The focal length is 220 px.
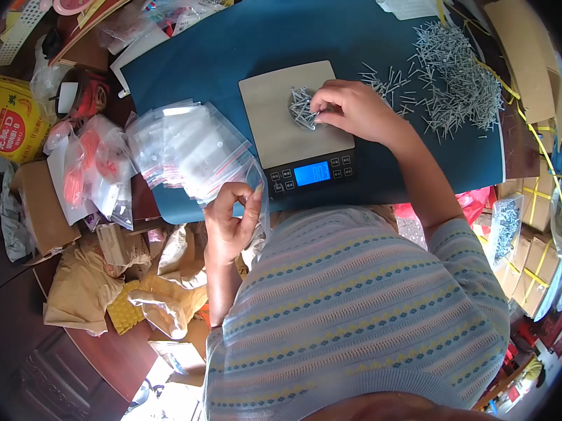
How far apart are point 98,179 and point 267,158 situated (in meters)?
0.367

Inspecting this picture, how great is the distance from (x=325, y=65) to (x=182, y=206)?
37.4cm

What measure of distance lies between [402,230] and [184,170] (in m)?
0.947

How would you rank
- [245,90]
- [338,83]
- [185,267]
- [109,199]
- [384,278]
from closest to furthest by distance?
[384,278] < [338,83] < [245,90] < [109,199] < [185,267]

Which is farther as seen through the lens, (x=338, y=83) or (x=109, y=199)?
(x=109, y=199)

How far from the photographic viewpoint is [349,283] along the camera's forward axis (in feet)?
0.651

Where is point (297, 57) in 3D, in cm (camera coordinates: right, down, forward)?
(3.4, -27.9, 32.3)

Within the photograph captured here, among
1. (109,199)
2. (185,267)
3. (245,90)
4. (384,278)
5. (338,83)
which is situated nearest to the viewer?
(384,278)

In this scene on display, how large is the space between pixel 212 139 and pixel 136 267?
3.527 feet

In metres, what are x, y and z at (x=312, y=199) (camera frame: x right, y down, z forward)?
(0.058, -0.020, 0.397)

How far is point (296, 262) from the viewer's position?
23.7 centimetres

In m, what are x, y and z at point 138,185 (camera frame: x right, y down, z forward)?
(-0.324, -0.056, 0.413)

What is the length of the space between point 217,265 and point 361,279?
7.63 inches

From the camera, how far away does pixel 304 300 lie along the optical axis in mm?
205

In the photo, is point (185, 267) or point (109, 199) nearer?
point (109, 199)

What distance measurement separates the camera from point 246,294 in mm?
234

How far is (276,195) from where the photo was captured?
0.387 meters

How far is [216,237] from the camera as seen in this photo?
0.833ft

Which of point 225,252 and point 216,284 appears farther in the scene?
point 216,284

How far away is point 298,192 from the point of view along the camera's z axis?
0.386 m

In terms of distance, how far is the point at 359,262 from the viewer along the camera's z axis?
0.208m

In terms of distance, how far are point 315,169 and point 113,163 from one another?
415 mm

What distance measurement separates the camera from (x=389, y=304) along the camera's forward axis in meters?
0.170
